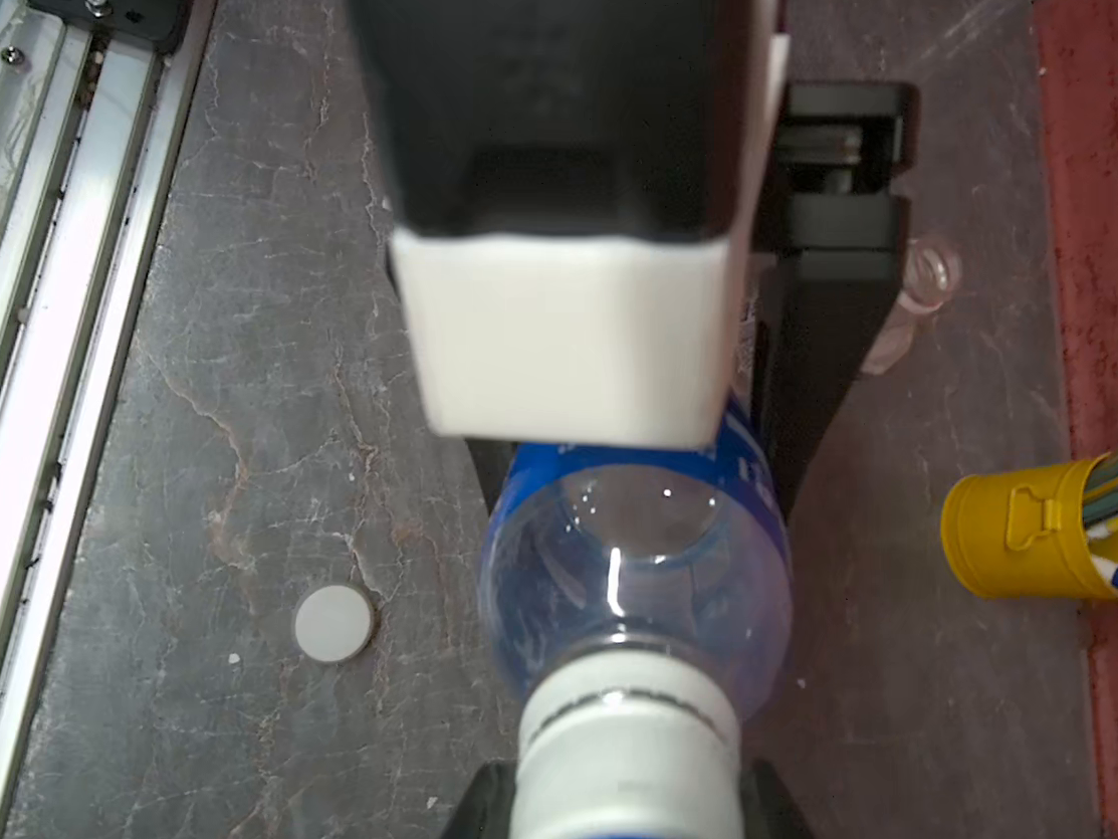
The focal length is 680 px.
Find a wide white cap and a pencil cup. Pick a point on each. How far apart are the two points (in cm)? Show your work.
Wide white cap: pixel (624, 837), depth ≈ 7.1 cm
Pencil cup: pixel (1012, 518), depth ≈ 47.3 cm
Difference in the image plane ≈ 27.4 cm
Depth difference = 47.3 − 7.1 = 40.2 cm
Total distance = √(difference in the image plane² + depth difference²) = √(27.4² + 40.2²) = 48.6 cm
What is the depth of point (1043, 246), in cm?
65.2
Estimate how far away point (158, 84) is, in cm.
38.8
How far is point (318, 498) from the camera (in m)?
0.375
